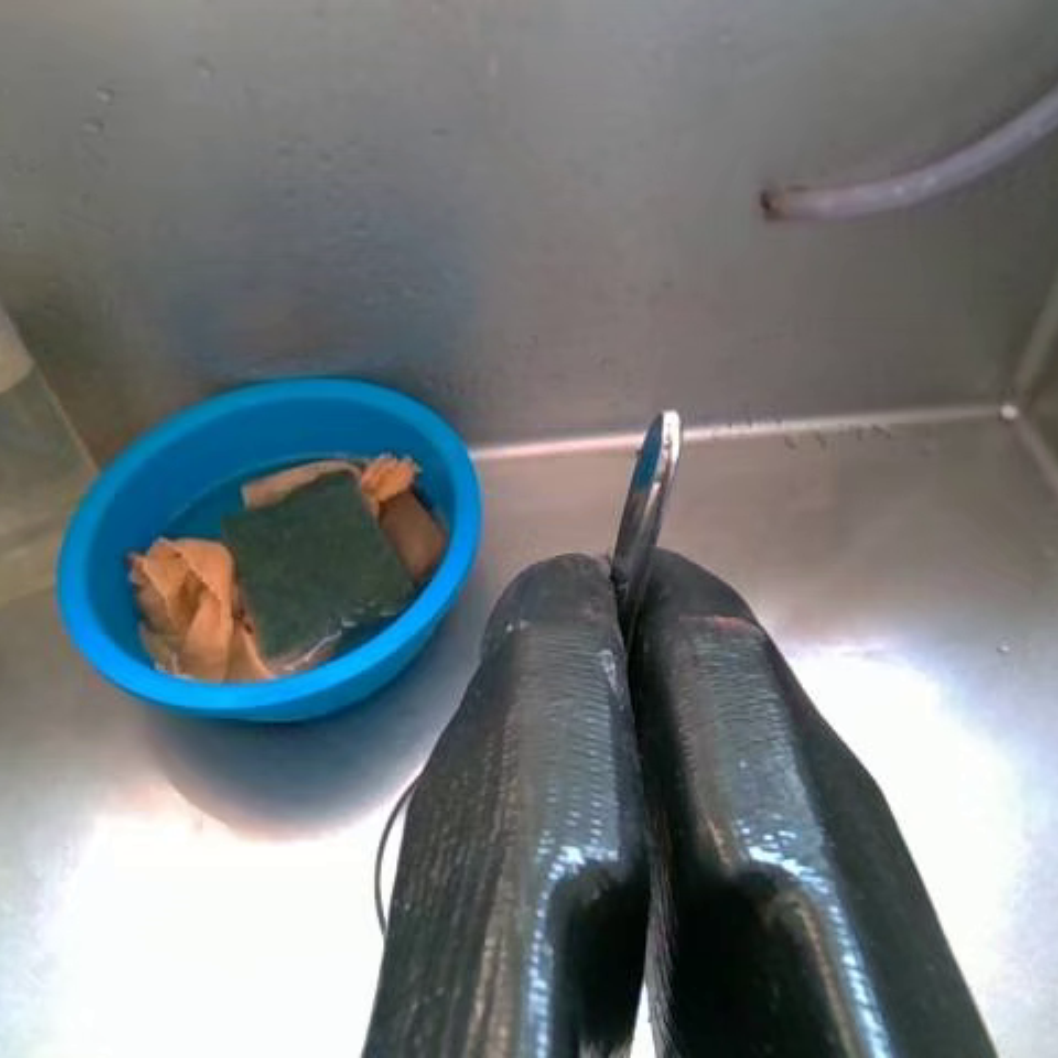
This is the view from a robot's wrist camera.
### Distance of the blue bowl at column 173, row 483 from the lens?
38.4 cm.

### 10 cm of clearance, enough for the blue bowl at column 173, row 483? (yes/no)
No.

